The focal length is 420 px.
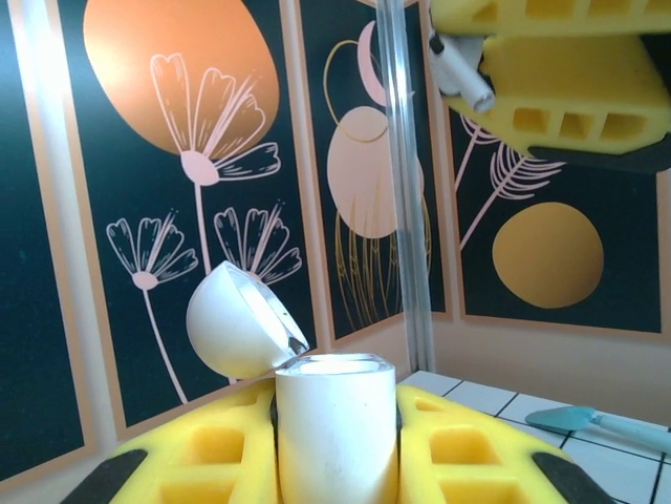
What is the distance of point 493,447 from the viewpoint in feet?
0.207

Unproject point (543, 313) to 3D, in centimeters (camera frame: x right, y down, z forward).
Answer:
(36.3, 10.2, 71.2)

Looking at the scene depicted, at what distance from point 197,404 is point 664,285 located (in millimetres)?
673

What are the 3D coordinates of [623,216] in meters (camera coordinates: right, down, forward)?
(0.433, -0.056, 0.614)

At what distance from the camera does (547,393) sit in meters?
0.720

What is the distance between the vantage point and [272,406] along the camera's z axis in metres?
0.076

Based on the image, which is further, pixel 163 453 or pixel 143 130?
pixel 143 130

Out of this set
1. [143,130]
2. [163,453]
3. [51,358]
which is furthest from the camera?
[143,130]

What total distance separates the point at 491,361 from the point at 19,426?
0.722 m

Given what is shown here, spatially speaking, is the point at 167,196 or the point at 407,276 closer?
the point at 167,196

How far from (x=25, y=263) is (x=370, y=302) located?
54.6 cm

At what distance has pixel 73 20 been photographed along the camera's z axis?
0.443 metres

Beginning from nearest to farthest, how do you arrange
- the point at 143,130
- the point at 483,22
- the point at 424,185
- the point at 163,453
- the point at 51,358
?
1. the point at 163,453
2. the point at 483,22
3. the point at 51,358
4. the point at 143,130
5. the point at 424,185

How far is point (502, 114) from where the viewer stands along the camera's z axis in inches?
4.93

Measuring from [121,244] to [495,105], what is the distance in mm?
458

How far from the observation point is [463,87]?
10.8cm

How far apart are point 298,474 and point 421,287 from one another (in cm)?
81.8

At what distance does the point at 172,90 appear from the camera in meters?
0.519

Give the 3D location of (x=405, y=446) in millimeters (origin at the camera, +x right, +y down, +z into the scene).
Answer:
(11, 29, 63)

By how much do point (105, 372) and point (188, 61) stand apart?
0.395 m

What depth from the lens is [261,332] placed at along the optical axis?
0.068 metres

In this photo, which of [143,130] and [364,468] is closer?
[364,468]

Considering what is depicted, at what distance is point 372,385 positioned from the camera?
6.5 centimetres
